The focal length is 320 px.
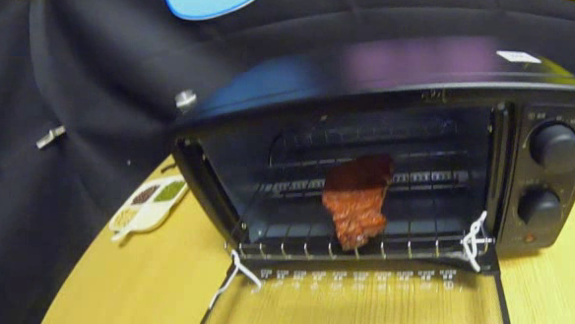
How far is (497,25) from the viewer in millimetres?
561

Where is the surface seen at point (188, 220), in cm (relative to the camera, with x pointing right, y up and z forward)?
(-15.9, -9.6, 48.5)

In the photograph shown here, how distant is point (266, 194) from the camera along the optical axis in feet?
1.238

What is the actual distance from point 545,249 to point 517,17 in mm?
636

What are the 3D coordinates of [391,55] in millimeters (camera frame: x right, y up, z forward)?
(89, 118, 277)

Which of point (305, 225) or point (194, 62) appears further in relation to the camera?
point (194, 62)

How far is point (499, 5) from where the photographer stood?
53.5cm

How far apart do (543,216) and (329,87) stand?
0.199 metres

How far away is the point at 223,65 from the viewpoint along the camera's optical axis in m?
0.748

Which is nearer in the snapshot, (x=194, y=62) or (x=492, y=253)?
(x=492, y=253)

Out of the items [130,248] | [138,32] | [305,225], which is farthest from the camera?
[138,32]

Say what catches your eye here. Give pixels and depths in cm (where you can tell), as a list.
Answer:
- wire rack (357,245)
- food (357,201): 26.1 cm
- small divided dish (149,206): 54.4 cm
- toaster oven (387,157): 32.2 cm

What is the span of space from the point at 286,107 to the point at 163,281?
0.312 m

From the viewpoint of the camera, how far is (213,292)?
33.0 centimetres

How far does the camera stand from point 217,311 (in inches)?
11.89

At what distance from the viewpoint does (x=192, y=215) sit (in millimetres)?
495

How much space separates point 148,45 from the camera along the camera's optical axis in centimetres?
71.8

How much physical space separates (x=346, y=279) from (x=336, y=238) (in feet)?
0.203
